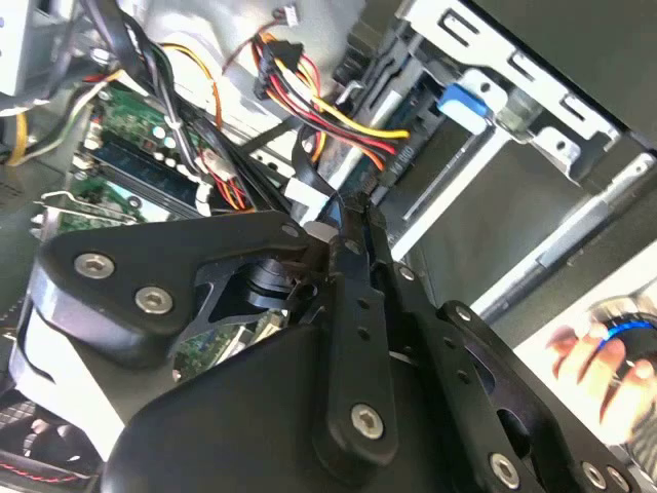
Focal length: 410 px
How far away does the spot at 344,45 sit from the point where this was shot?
Approximately 27.2cm
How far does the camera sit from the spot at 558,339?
Approximately 40.2cm
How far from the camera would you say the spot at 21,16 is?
Approximately 12.6cm
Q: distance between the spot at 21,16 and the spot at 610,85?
Approximately 18.0cm
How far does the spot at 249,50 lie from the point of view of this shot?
Approximately 27.7cm
